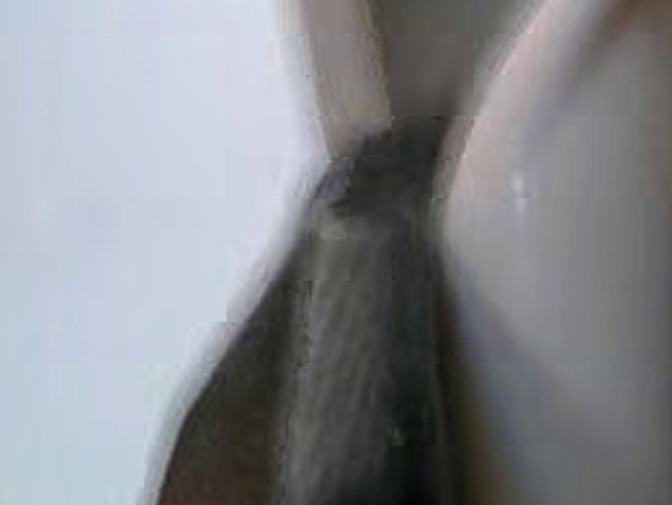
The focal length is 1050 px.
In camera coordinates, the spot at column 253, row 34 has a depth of 81.7 centimeters.
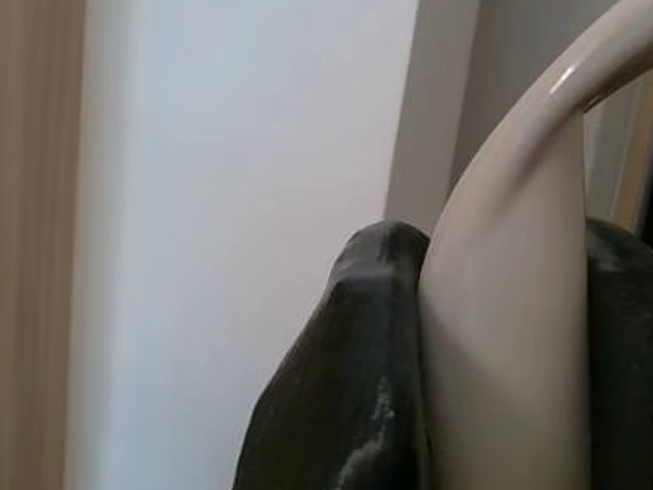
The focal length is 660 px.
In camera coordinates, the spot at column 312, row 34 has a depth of 59.6 centimeters.
